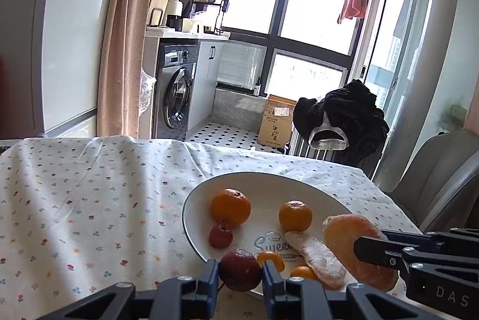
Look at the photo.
Horizontally speaking, is the peeled citrus segment between the small red fruit @ (221, 236) and the right edge of the image? Yes
Sorting objects by depth in ascending order, with depth measured from the camera, which comes last, the dark red fruit @ (241, 270) or the peeled citrus segment? The peeled citrus segment
If the small red fruit @ (221, 236) is tapped gently on its left side as the camera sees it, so it shifts a bit, are the peeled citrus segment and the small red fruit @ (221, 236) closer together or further apart afterwards? Closer together
